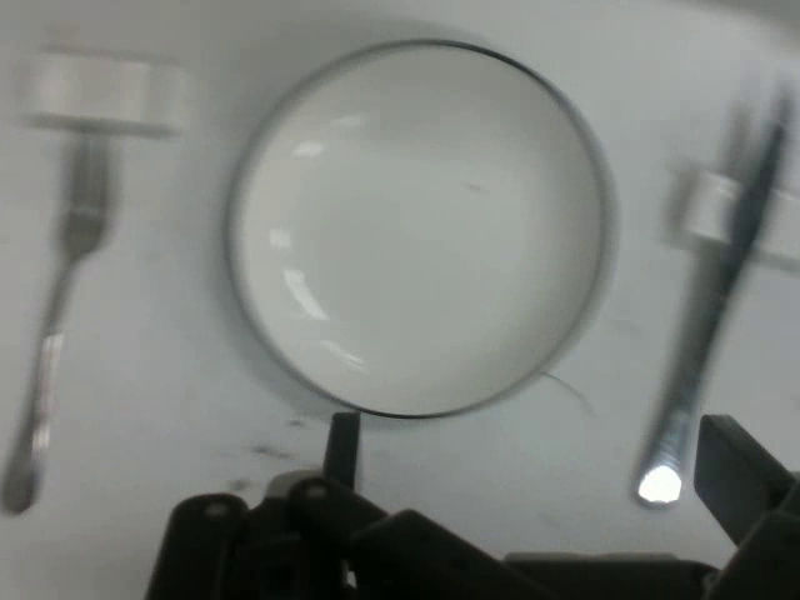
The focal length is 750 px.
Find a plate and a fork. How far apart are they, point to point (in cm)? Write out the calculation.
Plate: pixel (418, 231), depth ≈ 39.8 cm
Fork: pixel (84, 221), depth ≈ 40.8 cm
Gap across the image ≈ 17.8 cm
Depth gap = 40.8 - 39.8 = 1.0 cm
Distance = sqrt(gap across the image^2 + depth gap^2) = sqrt(17.8^2 + 1.0^2) = 17.8 cm
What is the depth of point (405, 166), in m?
0.398
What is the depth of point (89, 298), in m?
0.409
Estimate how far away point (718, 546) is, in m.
0.400
